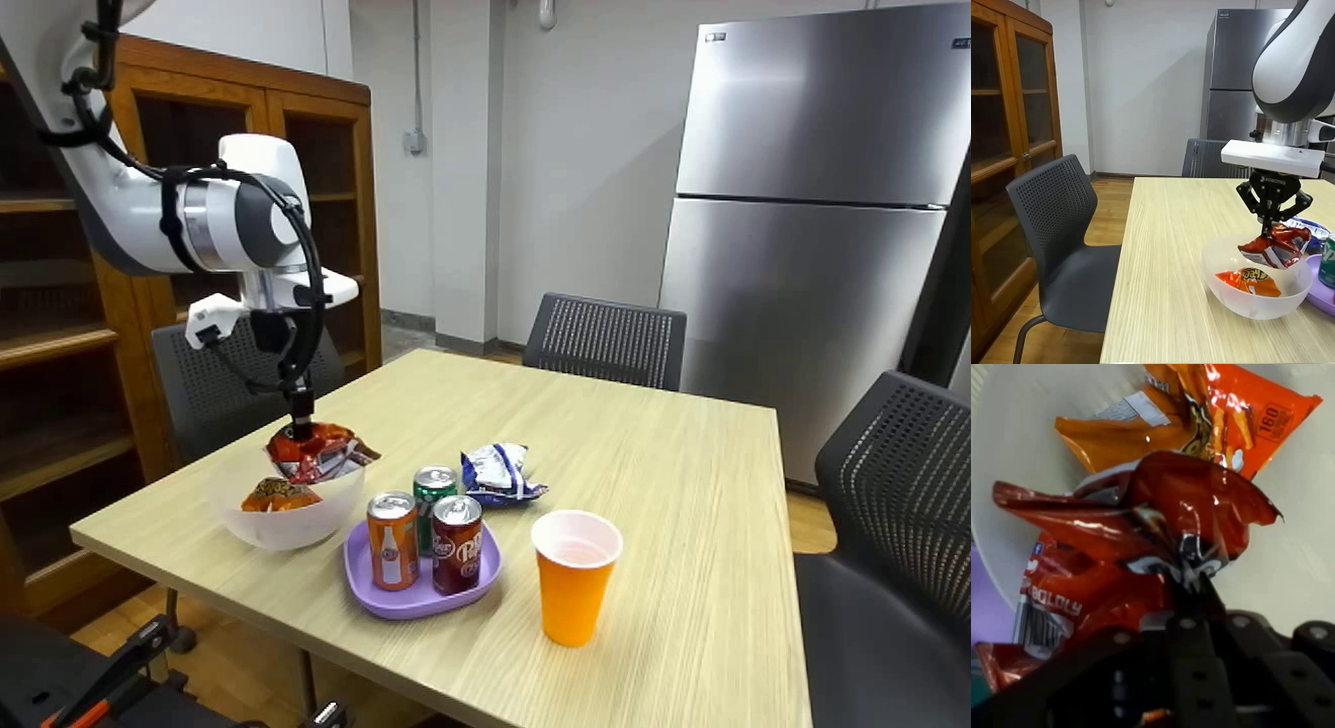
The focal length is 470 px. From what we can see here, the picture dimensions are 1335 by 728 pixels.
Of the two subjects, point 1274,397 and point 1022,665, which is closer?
point 1022,665

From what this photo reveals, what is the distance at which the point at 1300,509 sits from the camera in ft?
0.931

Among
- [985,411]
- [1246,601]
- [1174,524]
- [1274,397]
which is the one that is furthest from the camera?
[1246,601]

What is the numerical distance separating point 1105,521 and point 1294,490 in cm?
17.4

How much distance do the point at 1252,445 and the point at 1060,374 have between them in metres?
0.103

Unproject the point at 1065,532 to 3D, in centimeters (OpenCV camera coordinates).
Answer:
(-2.8, -0.4, 14.6)

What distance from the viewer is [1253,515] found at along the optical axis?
154 millimetres

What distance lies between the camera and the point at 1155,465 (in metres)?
0.149

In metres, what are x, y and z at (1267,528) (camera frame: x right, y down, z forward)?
(0.069, -0.010, 0.298)

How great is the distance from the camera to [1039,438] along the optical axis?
0.838 feet

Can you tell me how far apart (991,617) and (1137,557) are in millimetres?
202

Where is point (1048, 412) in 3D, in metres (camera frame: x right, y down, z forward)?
(-0.057, -0.072, 0.253)

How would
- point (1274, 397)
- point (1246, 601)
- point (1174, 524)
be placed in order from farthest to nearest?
point (1246, 601) > point (1274, 397) > point (1174, 524)

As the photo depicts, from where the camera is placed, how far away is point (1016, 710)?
0.303 ft

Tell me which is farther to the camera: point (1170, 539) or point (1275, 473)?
point (1275, 473)

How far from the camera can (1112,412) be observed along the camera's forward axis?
270 mm

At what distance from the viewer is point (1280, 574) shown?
0.918 ft

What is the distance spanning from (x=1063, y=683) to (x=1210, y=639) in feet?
0.137

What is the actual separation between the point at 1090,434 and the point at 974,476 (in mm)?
63

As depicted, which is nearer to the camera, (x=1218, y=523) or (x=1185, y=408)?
(x=1218, y=523)

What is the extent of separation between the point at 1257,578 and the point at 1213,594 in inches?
5.73

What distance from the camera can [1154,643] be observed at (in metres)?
0.127

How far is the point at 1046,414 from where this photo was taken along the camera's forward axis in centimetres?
25.3
